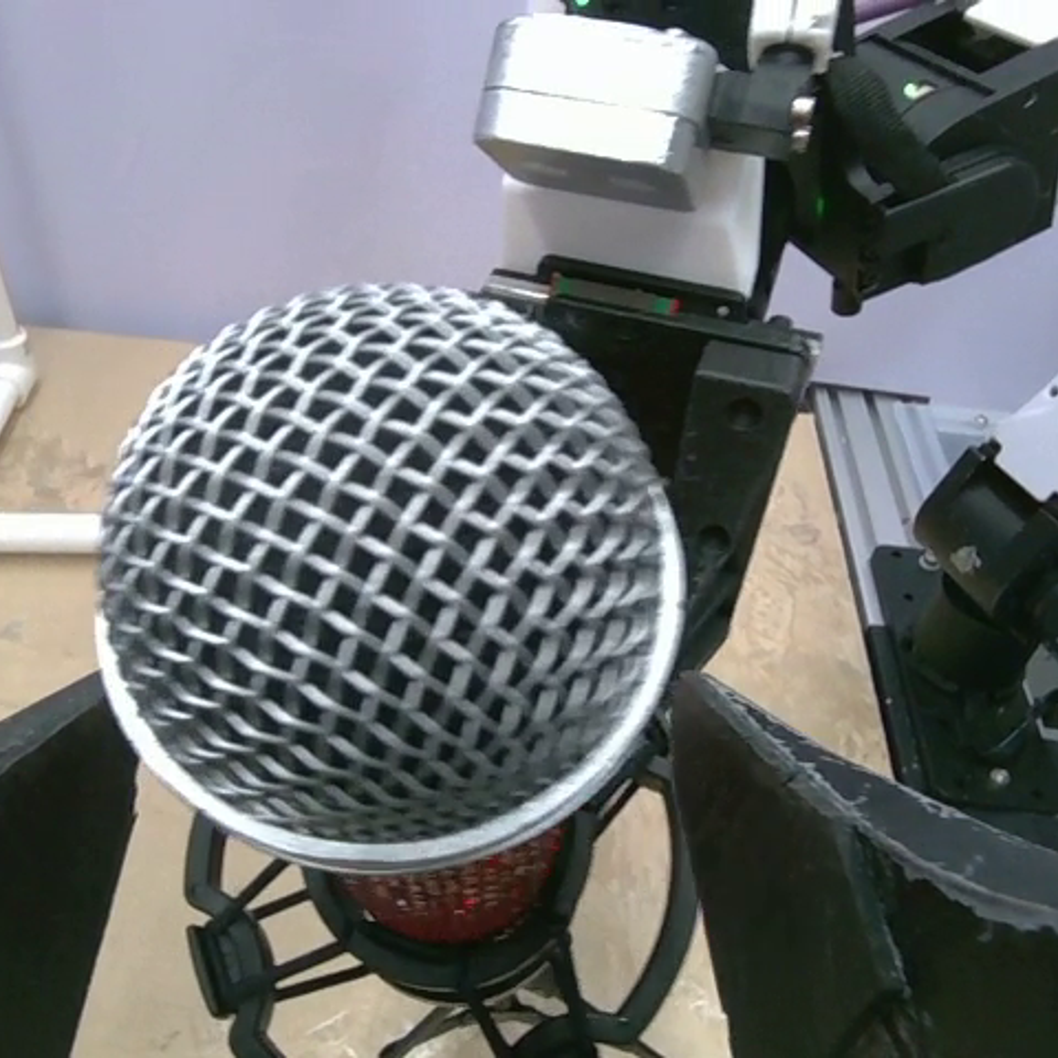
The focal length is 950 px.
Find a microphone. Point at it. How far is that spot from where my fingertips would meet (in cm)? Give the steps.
Where the fingertips would meet: pixel (408, 693), depth ≈ 14.8 cm
Microphone: pixel (389, 563), depth ≈ 7.1 cm
Forward = object depth - fingertip depth = 7.1 - 14.8 = -7.7 cm
Right of the fingertips ≈ 0.3 cm
Down from the fingertips ≈ -2.2 cm
Distance = sqrt(forward^2 + right^2 + down^2) = sqrt((-7.7)^2 + 0.3^2 + (-2.2)^2) = 8.0 cm
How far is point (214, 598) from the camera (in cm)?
7.4
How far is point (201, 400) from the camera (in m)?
0.08
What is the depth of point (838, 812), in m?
0.09
